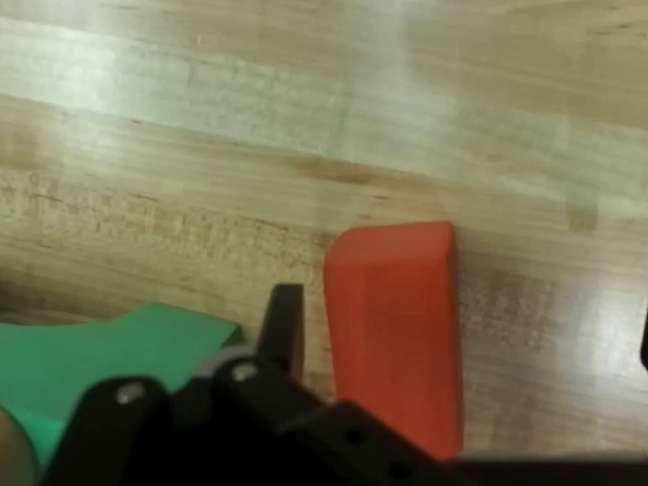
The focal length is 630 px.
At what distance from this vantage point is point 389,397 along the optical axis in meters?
0.184

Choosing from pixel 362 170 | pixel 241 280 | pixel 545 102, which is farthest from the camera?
pixel 241 280

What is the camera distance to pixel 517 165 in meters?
0.198

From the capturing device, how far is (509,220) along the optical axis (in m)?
0.204

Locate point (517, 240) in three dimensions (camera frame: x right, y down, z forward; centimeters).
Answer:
(6.4, -0.1, 20.5)

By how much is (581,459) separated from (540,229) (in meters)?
0.119

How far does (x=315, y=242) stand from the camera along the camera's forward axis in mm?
222

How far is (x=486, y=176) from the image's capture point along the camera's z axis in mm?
202

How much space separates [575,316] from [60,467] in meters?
0.170

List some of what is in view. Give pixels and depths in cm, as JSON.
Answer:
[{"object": "red rectangular block", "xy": [395, 337], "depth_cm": 18.0}]

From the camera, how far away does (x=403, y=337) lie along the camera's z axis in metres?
0.180

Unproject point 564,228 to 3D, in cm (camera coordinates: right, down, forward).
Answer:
(7.9, -0.5, 20.0)

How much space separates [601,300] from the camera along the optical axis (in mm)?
205

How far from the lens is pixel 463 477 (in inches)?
3.12

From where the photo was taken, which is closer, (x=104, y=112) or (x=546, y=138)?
(x=546, y=138)

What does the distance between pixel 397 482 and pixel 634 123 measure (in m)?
0.152

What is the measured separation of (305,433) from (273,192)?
139 mm

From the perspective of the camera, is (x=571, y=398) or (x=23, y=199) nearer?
(x=571, y=398)
